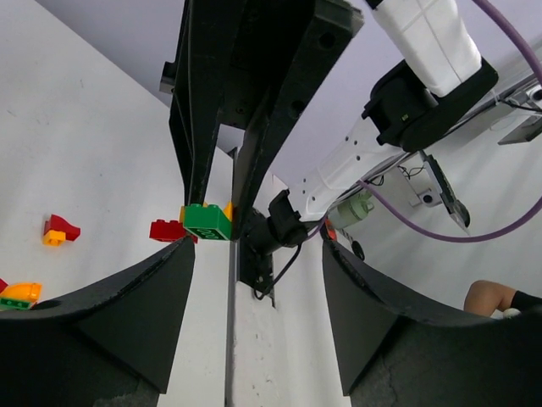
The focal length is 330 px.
What's the straight distance from the spot at (508,217) over to the green brick near (207,220)?
123.7 cm
Q: distance between the spot at (191,371) and the spot at (114,300)?
38.2 cm
How far back from the lens is the green brick near (207,220)?
15.8 cm
What's the straight distance from the spot at (111,167) over to the spot at (343,276)?
46.0 cm
Which of the spot at (343,276) and the spot at (508,217) is at the front, depth-wise?
the spot at (343,276)
Can you tell me which is farther away, the spot at (111,167) or the spot at (114,300)?
the spot at (111,167)
Range to the spot at (224,259)?
57.7 cm
